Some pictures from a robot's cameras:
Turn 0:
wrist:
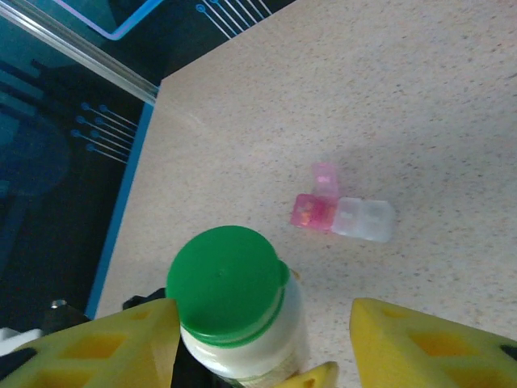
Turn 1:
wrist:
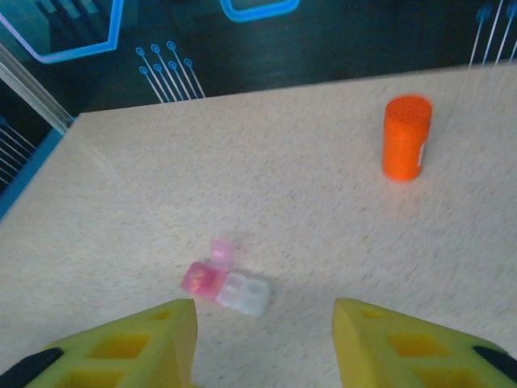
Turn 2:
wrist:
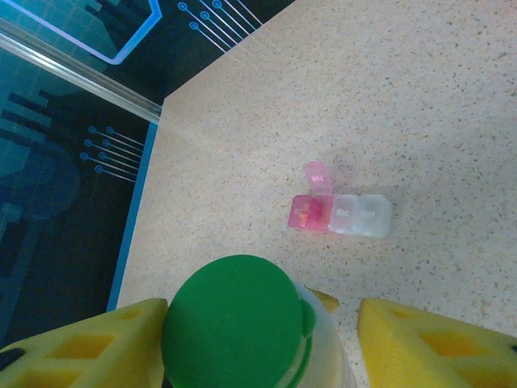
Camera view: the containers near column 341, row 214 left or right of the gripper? Right.
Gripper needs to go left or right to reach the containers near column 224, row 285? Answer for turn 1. Left.
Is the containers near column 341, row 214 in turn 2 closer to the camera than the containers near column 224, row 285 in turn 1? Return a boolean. True
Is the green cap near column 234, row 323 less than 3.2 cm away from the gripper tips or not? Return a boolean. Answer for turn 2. True
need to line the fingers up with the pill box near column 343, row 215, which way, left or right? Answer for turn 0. Right.
